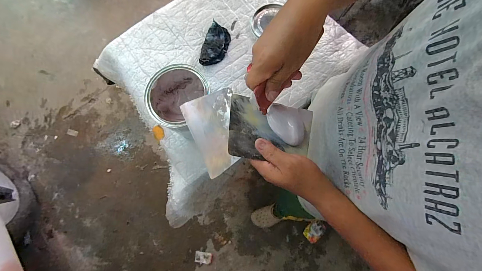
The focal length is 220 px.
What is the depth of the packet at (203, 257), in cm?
134.9
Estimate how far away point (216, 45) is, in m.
0.760
